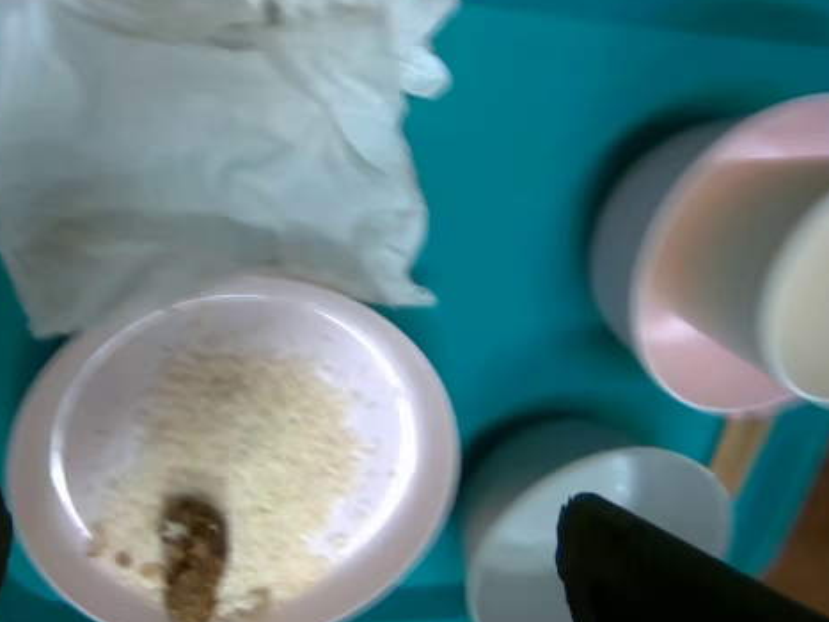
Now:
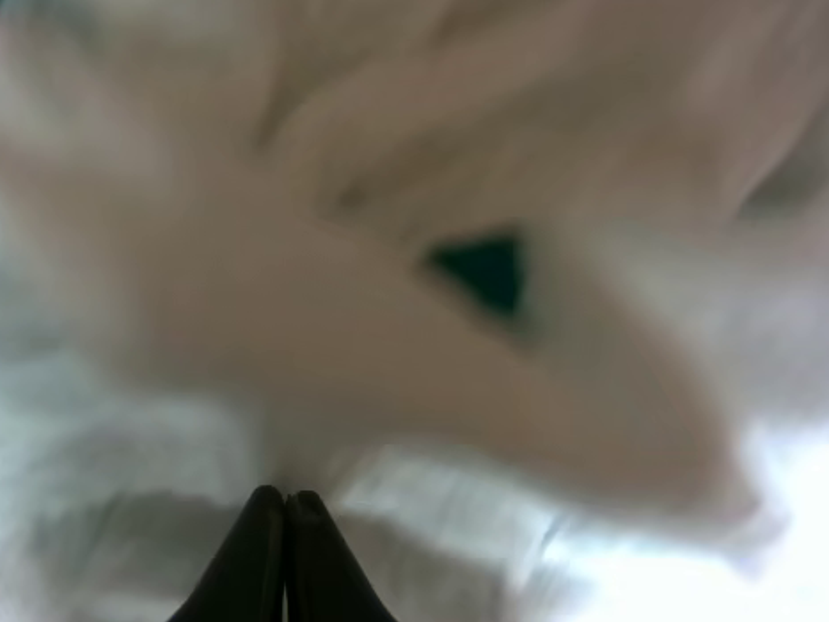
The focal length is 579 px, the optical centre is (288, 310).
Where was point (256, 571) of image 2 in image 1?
on the gripper
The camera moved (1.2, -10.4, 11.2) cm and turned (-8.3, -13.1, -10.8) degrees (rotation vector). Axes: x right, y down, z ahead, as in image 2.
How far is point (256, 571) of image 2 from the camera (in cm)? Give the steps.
Match in image 1: it moves with the camera, so can't triangulate
Depth by eye ≈ 6.6 cm
